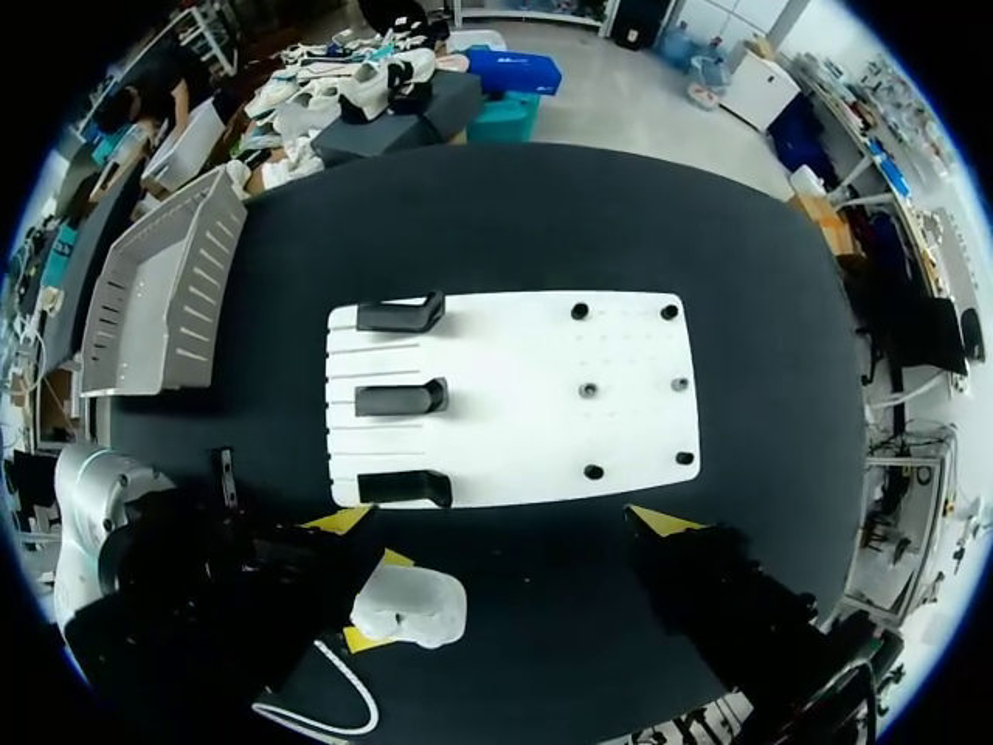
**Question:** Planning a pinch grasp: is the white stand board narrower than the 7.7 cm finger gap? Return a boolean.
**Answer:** False

